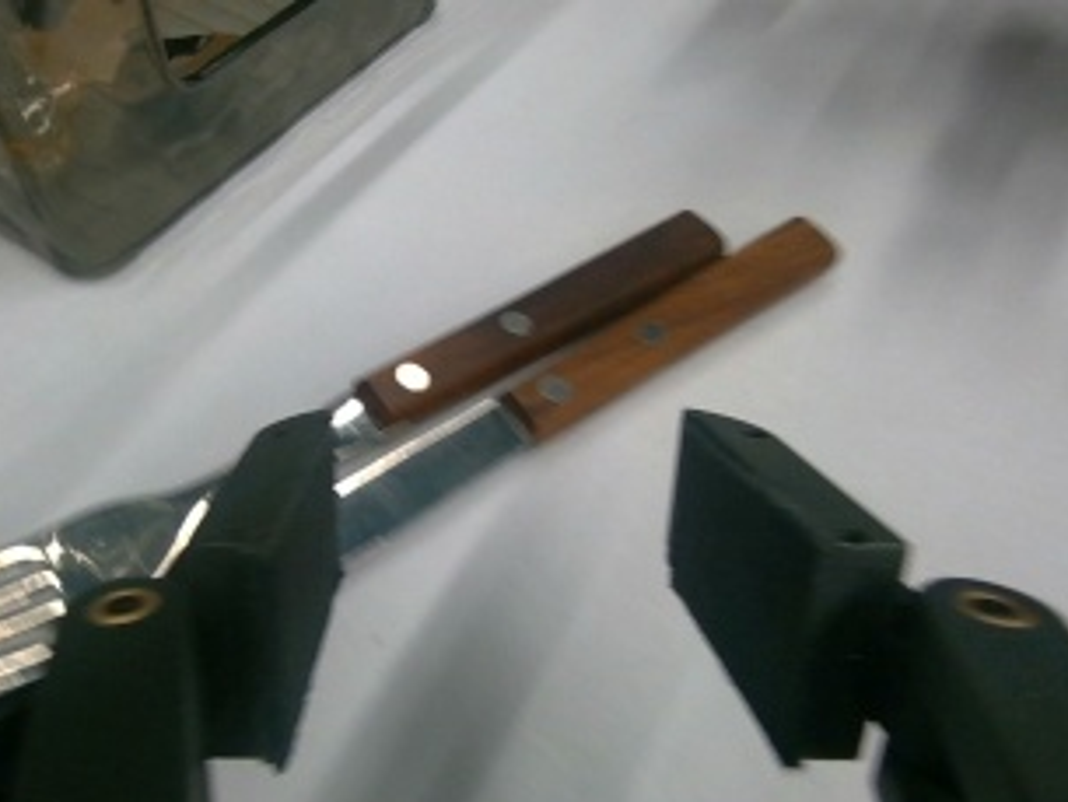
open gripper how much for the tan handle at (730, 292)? 13 mm
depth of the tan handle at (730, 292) 174 mm
